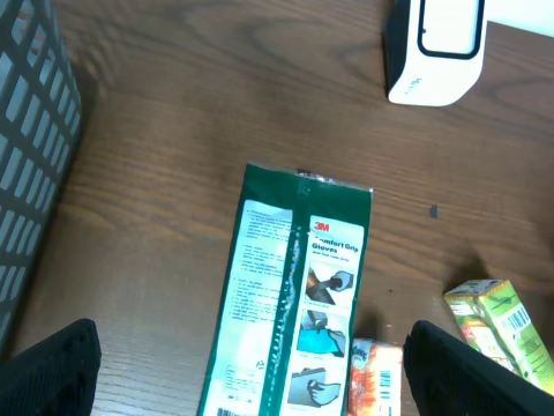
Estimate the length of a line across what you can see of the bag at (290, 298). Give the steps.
Actual span ≈ 13.0 cm
Opposite edges: (224, 289), (353, 308)
Apparent span = sqrt((353 - 224)^2 + (308 - 289)^2) = 130 px
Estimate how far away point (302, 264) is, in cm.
37.3
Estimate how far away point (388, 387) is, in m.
0.324
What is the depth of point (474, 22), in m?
0.390
